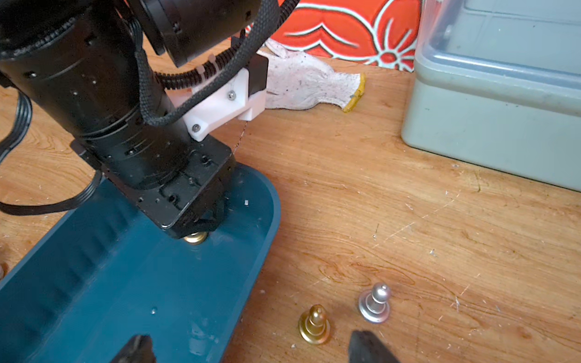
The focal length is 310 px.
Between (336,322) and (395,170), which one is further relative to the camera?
(395,170)

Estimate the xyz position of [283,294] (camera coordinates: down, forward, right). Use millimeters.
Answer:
(93, 277, -9)

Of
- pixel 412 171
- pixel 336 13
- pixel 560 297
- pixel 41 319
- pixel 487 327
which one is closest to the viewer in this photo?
pixel 41 319

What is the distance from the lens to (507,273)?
30.5 cm

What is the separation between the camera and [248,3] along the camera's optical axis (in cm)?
14.9

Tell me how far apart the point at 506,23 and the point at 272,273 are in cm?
28.7

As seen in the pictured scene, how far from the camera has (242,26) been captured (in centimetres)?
15.7

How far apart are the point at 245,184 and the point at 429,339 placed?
189 mm

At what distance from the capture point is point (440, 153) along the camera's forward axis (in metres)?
0.384

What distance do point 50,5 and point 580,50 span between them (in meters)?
0.373

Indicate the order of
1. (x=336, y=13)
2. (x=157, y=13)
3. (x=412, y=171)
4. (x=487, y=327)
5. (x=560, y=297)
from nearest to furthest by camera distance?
(x=157, y=13), (x=487, y=327), (x=560, y=297), (x=412, y=171), (x=336, y=13)

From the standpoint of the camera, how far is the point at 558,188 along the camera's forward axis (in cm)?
36.9

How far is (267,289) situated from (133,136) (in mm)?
174

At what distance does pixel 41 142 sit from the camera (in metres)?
0.382

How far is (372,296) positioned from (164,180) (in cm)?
17.6

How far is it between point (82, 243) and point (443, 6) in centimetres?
38.0

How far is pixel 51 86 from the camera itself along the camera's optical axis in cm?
12.5

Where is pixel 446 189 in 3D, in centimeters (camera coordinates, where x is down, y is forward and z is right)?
(0.8, 36.1, 16.4)

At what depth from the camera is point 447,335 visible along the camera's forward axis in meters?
0.267

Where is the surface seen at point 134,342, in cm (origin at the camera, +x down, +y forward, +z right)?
(4.2, 8.4, -4.5)

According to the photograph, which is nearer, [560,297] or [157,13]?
[157,13]

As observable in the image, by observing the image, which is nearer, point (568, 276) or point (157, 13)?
point (157, 13)

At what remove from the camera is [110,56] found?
139mm
